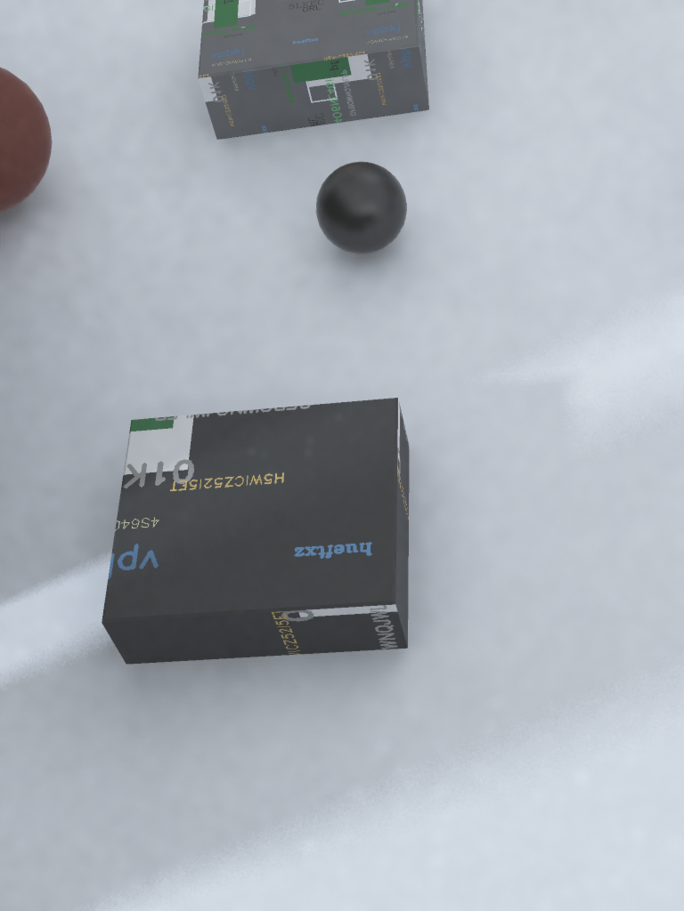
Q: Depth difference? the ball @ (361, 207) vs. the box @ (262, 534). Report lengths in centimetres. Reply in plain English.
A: By about 7.2 cm.
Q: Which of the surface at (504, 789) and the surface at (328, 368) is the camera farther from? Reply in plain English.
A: The farther one is the surface at (328, 368).
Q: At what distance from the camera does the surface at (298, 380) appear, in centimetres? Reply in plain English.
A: 50.4 cm from the camera.
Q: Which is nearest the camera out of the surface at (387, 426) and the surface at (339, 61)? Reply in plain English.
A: The surface at (387, 426).
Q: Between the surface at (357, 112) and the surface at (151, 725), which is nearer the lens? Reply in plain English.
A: The surface at (151, 725).
